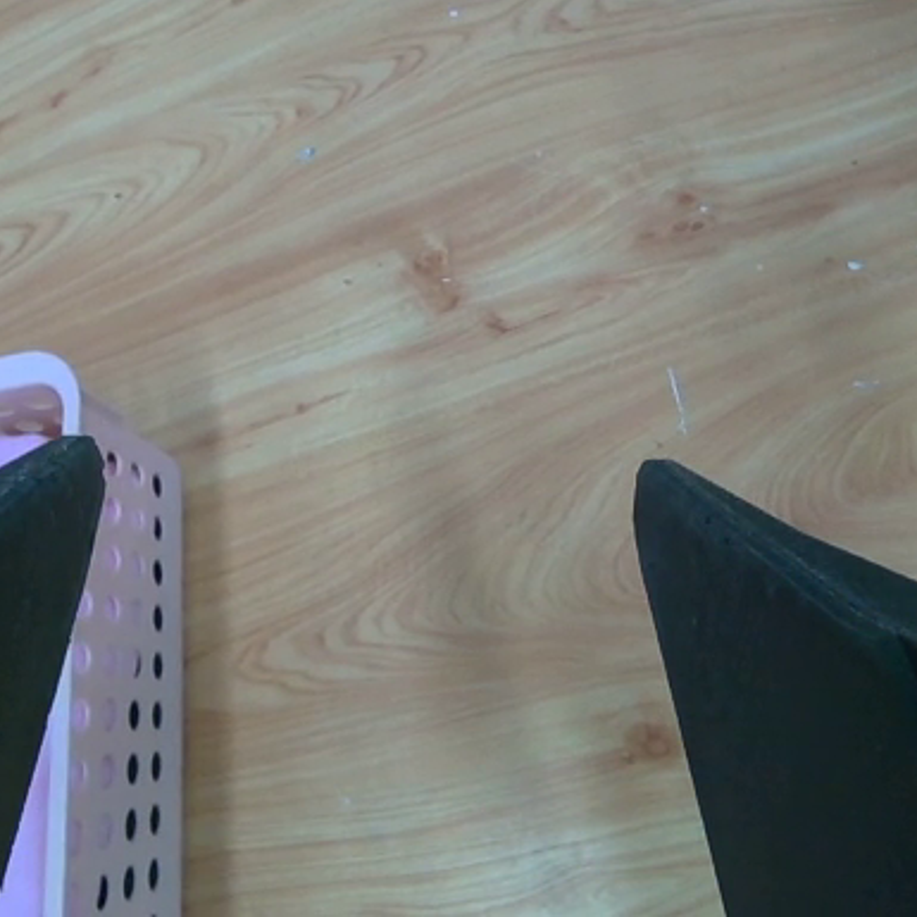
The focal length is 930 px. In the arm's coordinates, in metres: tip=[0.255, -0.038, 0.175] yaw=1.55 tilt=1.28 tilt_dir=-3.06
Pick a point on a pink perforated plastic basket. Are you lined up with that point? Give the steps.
Pink perforated plastic basket: pixel (134, 680)
Spot straight below the gripper: (528, 606)
Offset right in the picture: about -0.112 m
Offset up in the picture: about -0.026 m
Picture right, in the arm's axes = (cos(yaw), sin(yaw)) = (cos(1.55), sin(1.55)) = (0.021, 1.000)
Picture up, in the arm's axes = (-sin(yaw), cos(yaw)) = (-1.000, 0.021)
Move = offset right * picture right + offset up * picture up = -0.112 * (0.021, 1.000) + (-0.026) * (-1.000, 0.021) = (0.024, -0.113) m
Target = tip + move = (0.255, -0.038) + (0.024, -0.113) = (0.279, -0.151) m
Distance to move = sqrt(0.024^2 + (-0.113)^2) = 0.116 m
Lined up (within 0.02 m)? 0.116 >= 0.02, so no
